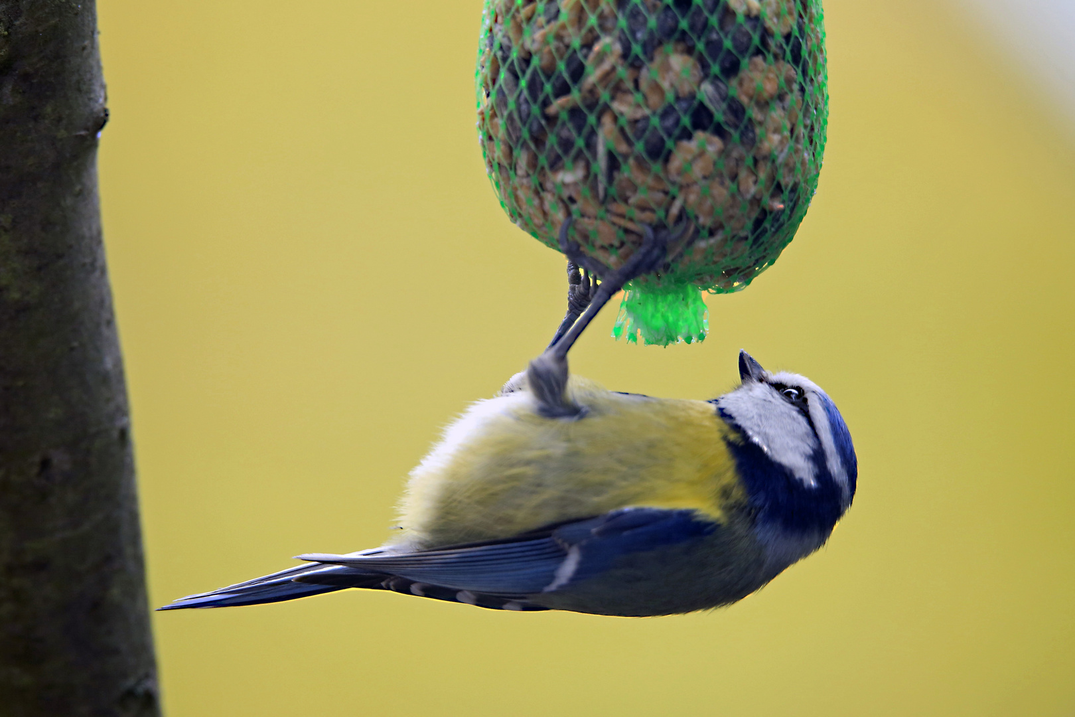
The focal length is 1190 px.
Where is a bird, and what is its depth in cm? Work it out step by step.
Position in the image: (604, 502)
Endpoints: (169, 604), (851, 454)
Size in pixels = √((851 - 169)² + (604 - 454)²) = 698 px
Real size ≈ 11.0 cm
Depth = focal length · real size / size in pixels = 1190 · 11.0 / 698 = 18.8 cm
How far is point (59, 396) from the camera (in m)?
0.143
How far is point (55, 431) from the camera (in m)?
0.143
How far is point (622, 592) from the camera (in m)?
0.182
